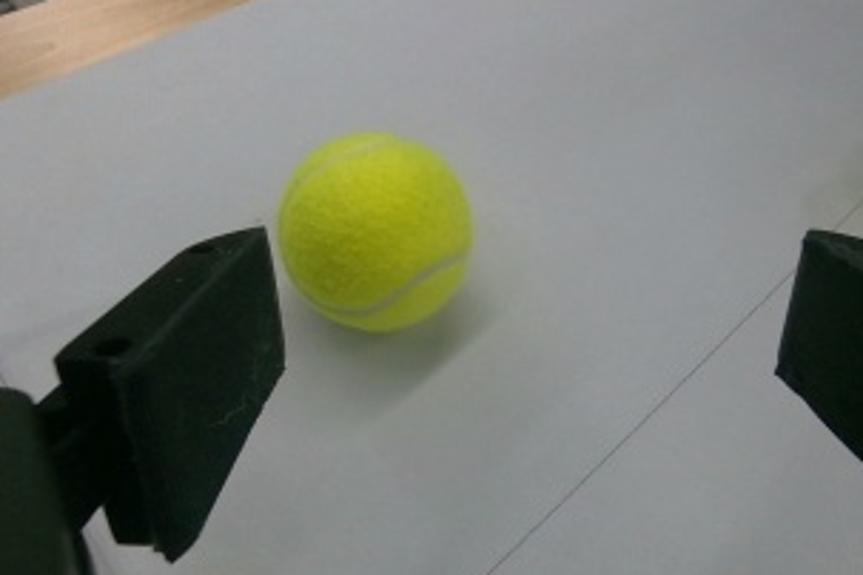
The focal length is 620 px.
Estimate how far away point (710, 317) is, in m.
0.24
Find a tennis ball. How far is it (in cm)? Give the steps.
Pixel: (374, 212)
Opposite edges: (375, 135), (375, 331)
Apparent span = 331 - 135 = 196 px
Physical span ≈ 6.3 cm
Depth = focal length × physical span / apparent span = 620 × 6.3 / 196 = 19.9 cm
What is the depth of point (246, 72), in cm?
30.1
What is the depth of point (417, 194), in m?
0.19
